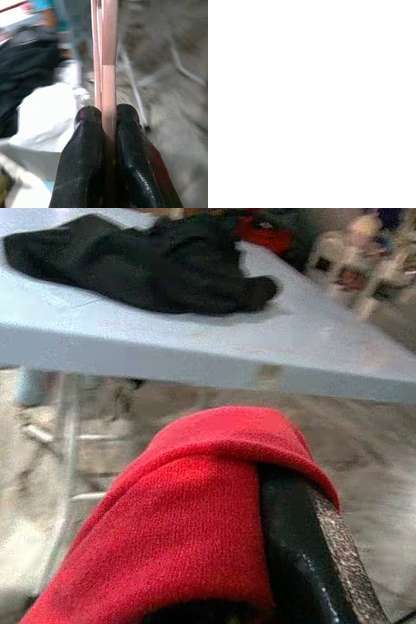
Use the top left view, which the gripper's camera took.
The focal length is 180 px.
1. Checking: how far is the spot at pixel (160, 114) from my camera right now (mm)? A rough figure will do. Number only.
1015
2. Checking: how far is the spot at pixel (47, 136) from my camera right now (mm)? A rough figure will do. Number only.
296
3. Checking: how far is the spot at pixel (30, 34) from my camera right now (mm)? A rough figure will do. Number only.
353
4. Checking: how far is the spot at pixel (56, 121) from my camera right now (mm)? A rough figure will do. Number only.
290
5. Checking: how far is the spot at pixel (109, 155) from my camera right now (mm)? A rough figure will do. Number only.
72
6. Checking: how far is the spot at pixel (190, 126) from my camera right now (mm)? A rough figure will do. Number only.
927
